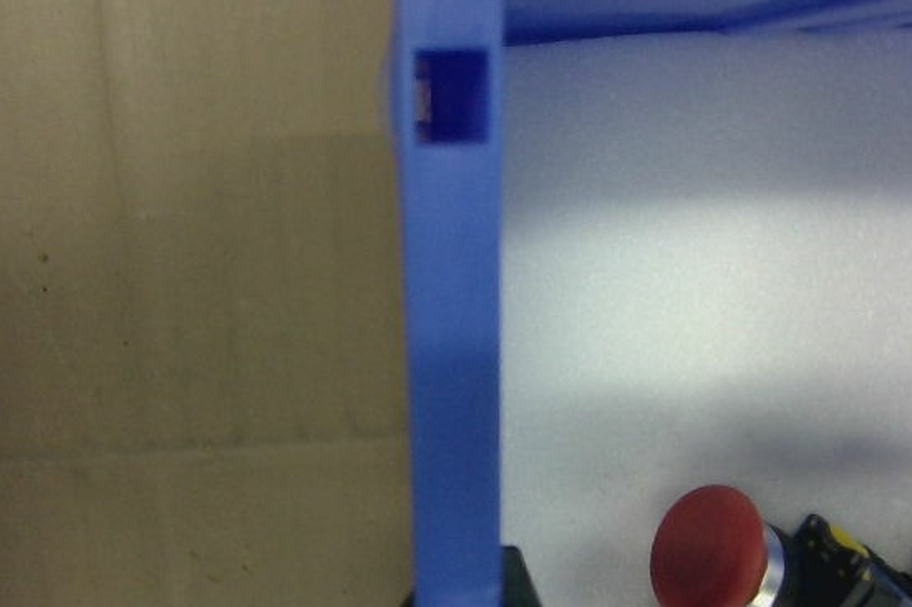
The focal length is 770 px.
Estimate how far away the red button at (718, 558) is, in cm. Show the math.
True span ≈ 4.6 cm
Edge pixels: (650, 558), (766, 558)
Span in the image = 766 - 650 = 116 px
Distance = focal length · true span / span in the image = 770 · 4.6 / 116 = 30.5 cm
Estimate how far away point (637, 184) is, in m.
0.275
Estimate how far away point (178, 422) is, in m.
0.283
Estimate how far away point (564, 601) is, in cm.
31.1
